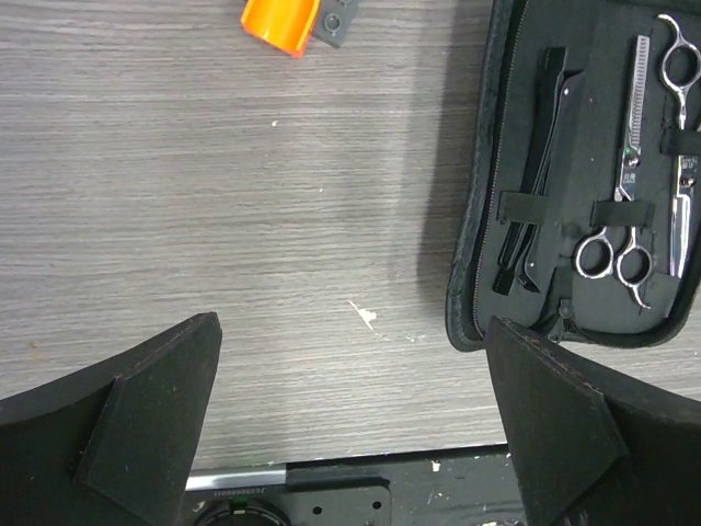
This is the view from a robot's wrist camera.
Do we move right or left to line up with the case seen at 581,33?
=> right
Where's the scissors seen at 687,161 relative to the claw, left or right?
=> right
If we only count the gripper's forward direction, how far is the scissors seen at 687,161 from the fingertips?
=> 152 millimetres
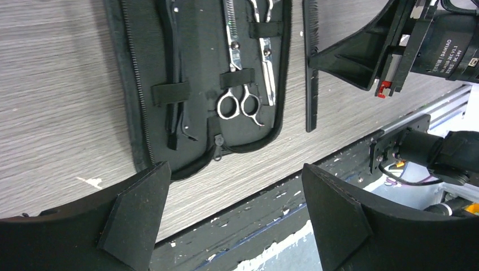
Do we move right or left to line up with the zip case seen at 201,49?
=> left
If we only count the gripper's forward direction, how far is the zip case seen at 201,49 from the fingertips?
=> 132 millimetres
